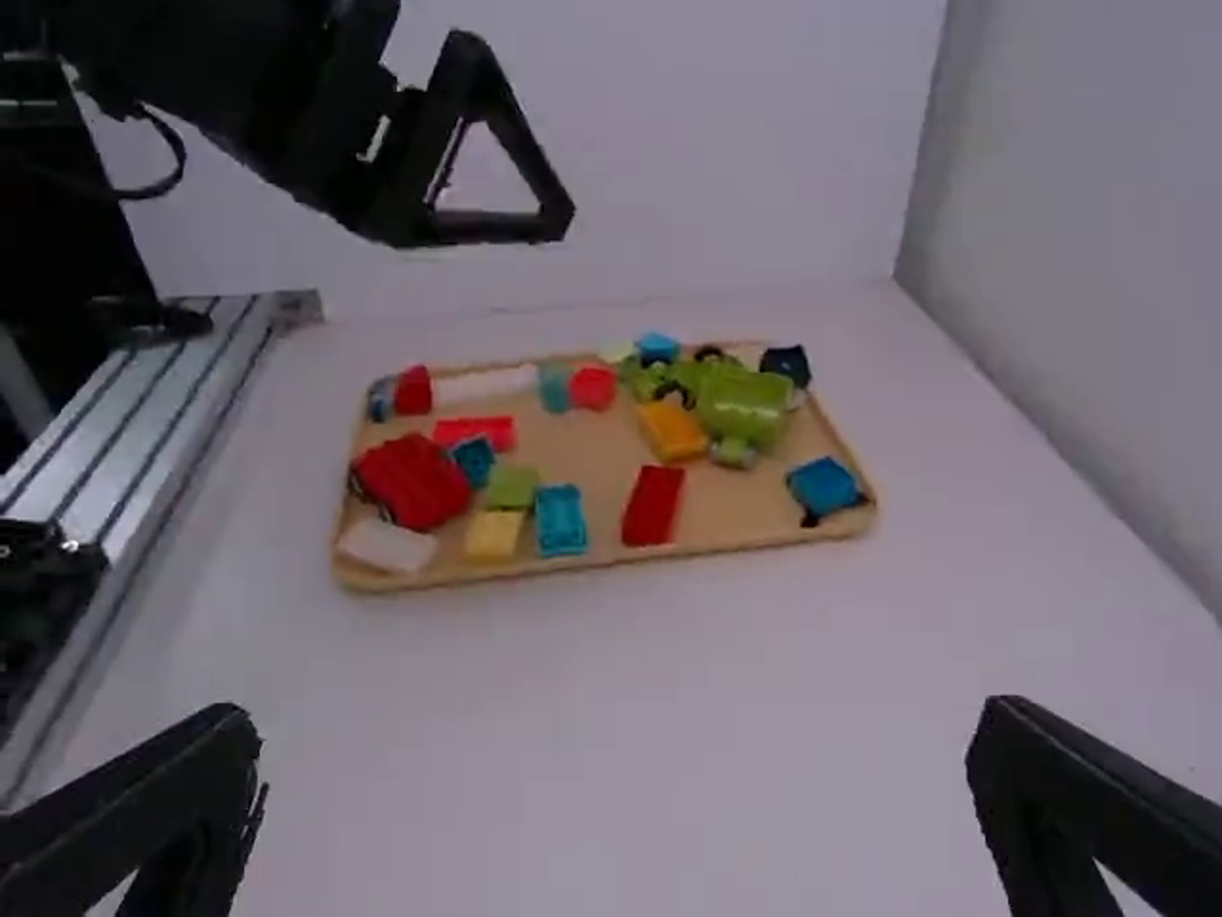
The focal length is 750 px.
The wooden tray @ column 732, row 511 is placed, relative to the pale yellow block @ column 493, row 530, to the right in this shot.
In camera directions, the wooden tray @ column 732, row 511 must be moved to the orange block @ column 676, row 438 by 3.6 centimetres to the left, 5.3 centimetres up and 4.0 centimetres forward.
